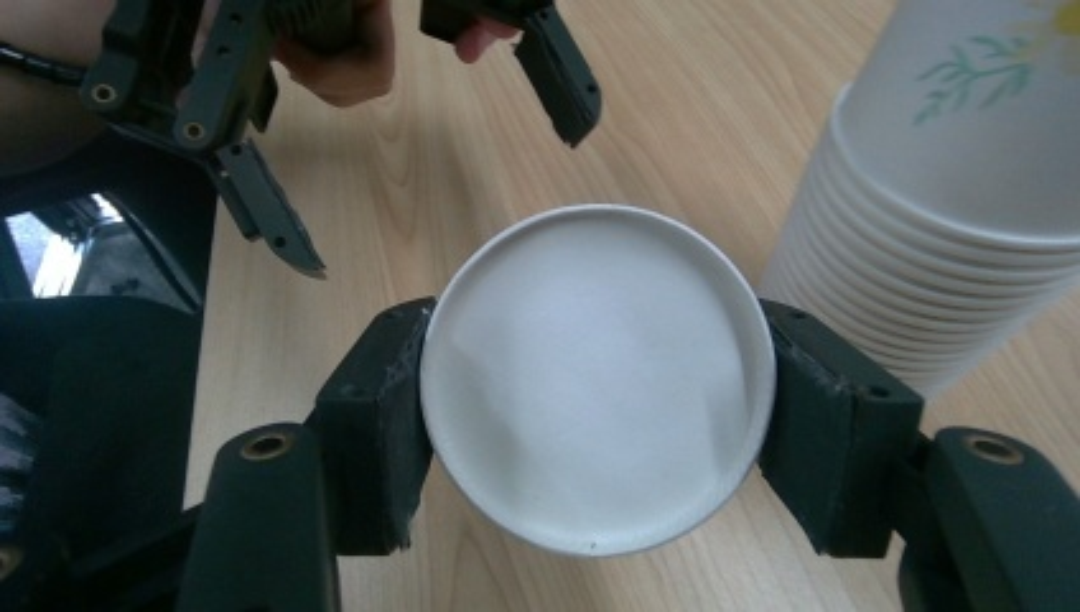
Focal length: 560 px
If the image is cropped to the columns between its right edge and the top cup near 961,103's center, is the white paper cup near 597,368's center inside the crop? No.
Once the picture is rotated 180 degrees, which would have the larger top-origin y pixel value, the top cup near 961,103 or the white paper cup near 597,368? The top cup.
Turn the picture upside down. Is the white paper cup near 597,368 now to the left or right of the top cup near 961,103? Right.
